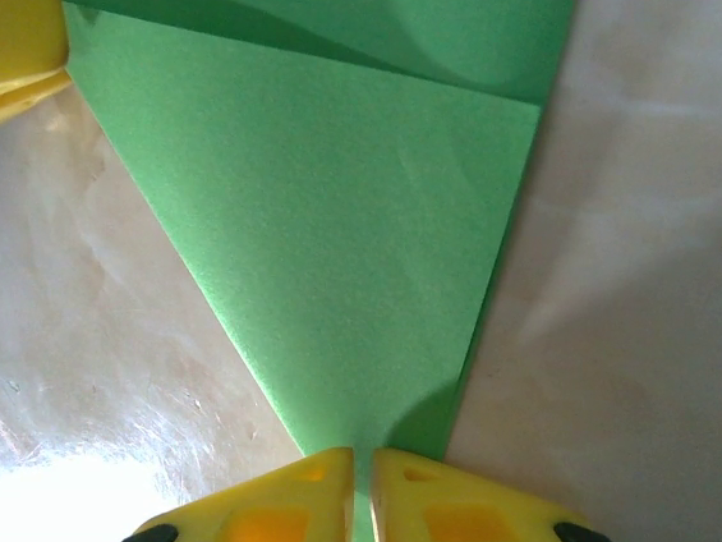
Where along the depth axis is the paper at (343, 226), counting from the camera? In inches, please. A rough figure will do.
3 inches
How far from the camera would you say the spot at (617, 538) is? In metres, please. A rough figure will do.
0.07 metres
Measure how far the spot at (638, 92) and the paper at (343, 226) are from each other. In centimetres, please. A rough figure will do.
4 centimetres
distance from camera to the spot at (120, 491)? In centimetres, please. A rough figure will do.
15 centimetres
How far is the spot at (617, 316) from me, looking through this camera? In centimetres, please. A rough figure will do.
6 centimetres
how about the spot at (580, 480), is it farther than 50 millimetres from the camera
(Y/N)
Y
